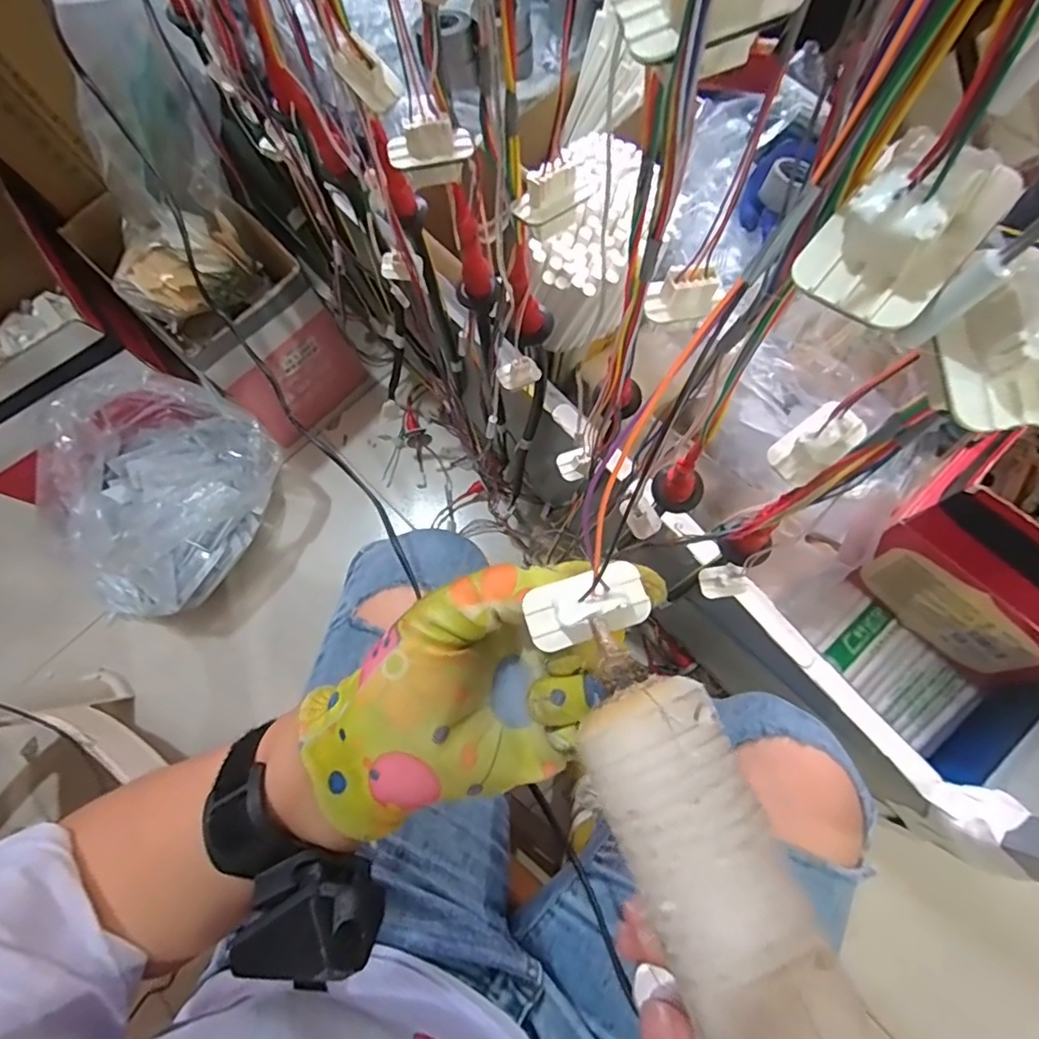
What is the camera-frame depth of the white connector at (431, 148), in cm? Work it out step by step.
Edges: (402, 120), (462, 178)
True span parallel to the image plane: about 4.2 cm
Span in the image = sqrt((462 - 402)^2 + (178 - 120)^2) = 83 px
Focal length: about 580 px
Depth = focal length * true span / span in the image = 580 * 4.2 / 83 = 29.3 cm
